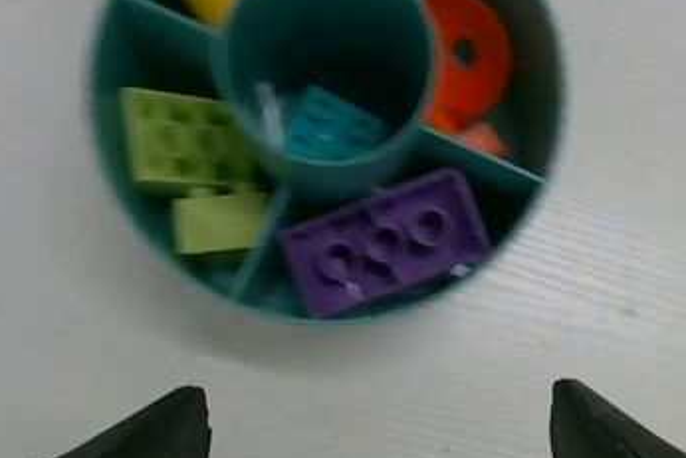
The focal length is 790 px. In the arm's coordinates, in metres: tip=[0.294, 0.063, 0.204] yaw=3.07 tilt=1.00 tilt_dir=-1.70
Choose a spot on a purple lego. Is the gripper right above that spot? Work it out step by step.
Purple lego: at (413, 232)
Going straight down, the gripper lands at: (361, 399)
Gap right in the picture ≈ 0.015 m
Gap up in the picture ≈ 0.054 m
Picture right, in the arm's axes = (cos(yaw), sin(yaw)) = (cos(3.07), sin(3.07)) = (-0.997, 0.072)
Picture up, in the arm's axes = (-sin(yaw), cos(yaw)) = (-0.072, -0.997)
Move = gap right × picture right + gap up × picture up = 0.015 × (-0.997, 0.072) + 0.054 × (-0.072, -0.997) = (-0.019, -0.053) m
Goal = tip + move = (0.294, 0.063) + (-0.019, -0.053) = (0.275, 0.010) m
Distance to move = √((-0.019)² + (-0.053)²) = 0.056 m
Lined up (within 0.02 m)? 0.056 ≥ 0.02, so no
